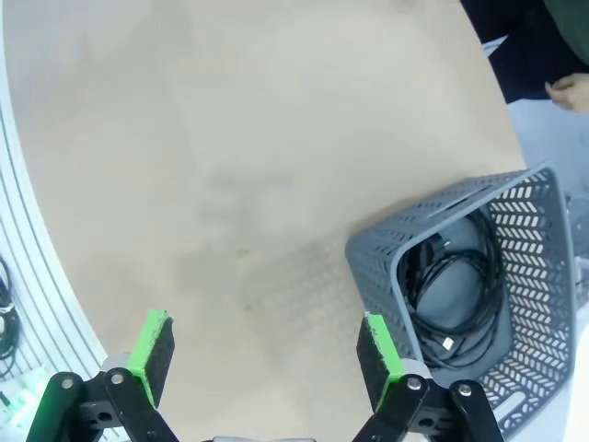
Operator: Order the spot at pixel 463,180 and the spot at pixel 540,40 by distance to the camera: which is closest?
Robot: the spot at pixel 463,180
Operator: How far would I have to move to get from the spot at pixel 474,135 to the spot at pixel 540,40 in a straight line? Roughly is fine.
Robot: around 17 inches
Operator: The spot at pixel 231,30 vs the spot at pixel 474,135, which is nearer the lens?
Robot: the spot at pixel 231,30
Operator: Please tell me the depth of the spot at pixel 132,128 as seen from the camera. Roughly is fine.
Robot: around 12 inches
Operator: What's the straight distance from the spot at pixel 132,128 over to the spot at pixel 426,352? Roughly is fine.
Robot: around 16 inches
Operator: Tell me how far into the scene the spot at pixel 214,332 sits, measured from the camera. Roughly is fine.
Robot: around 13 inches
